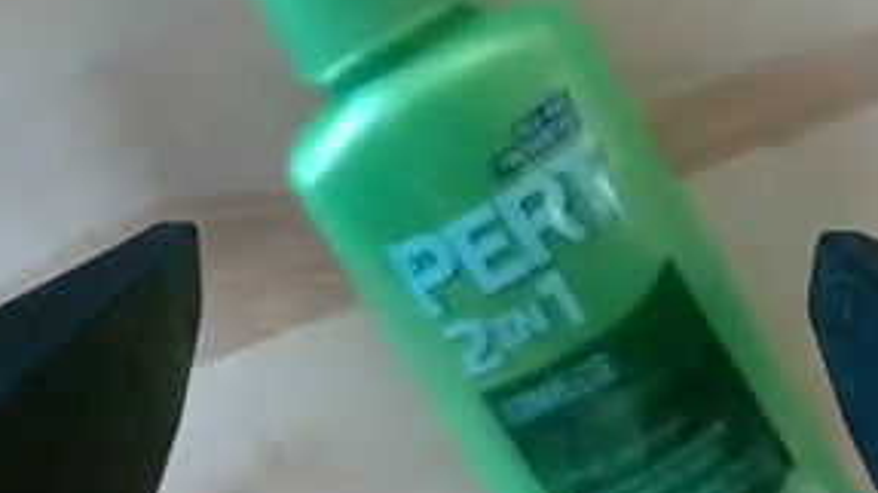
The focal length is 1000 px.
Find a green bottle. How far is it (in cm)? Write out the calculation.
Location: (484, 185)
Edges: (413, 373), (688, 199)
Apparent size = sqrt((688 - 413)^2 + (373 - 199)^2) = 325 px
True size ≈ 3.6 cm
Depth = focal length * true size / apparent size = 1000 * 3.6 / 325 = 11.1 cm
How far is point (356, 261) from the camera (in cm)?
10.9
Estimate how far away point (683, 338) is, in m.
0.105
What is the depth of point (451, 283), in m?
0.104
